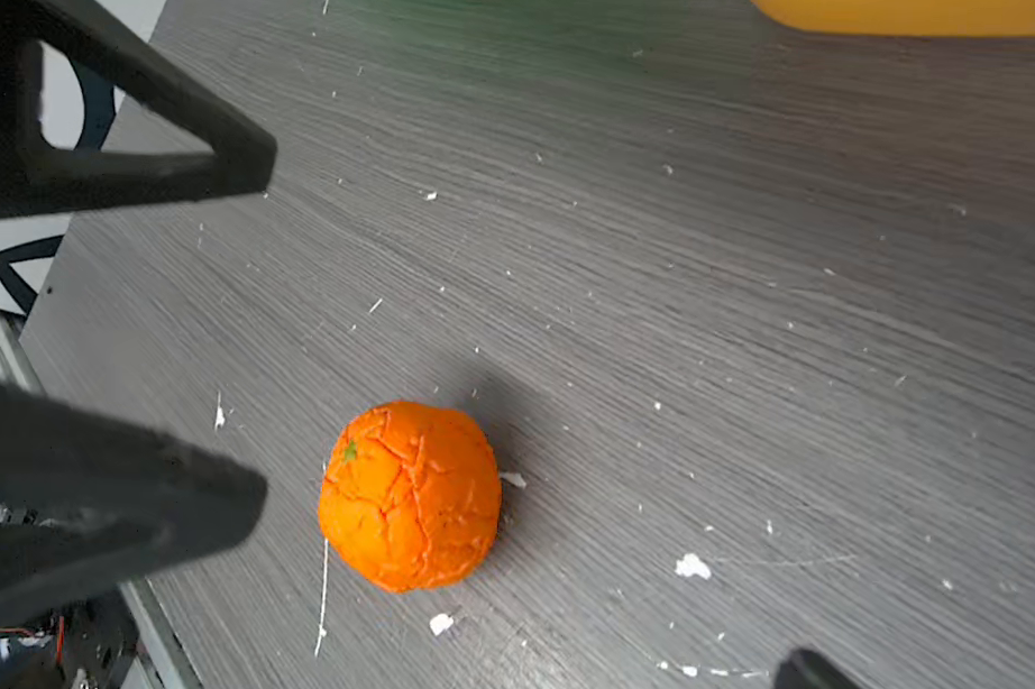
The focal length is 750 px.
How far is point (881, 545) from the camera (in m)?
0.210
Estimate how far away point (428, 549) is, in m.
0.258
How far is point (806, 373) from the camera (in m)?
0.236
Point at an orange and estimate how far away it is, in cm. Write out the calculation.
Location: (414, 480)
Opposite edges: (323, 481), (498, 516)
Size in pixels = √((498 - 323)² + (516 - 481)²) = 178 px
True size ≈ 6.4 cm
Depth = focal length × true size / size in pixels = 750 × 6.4 / 178 = 27.0 cm
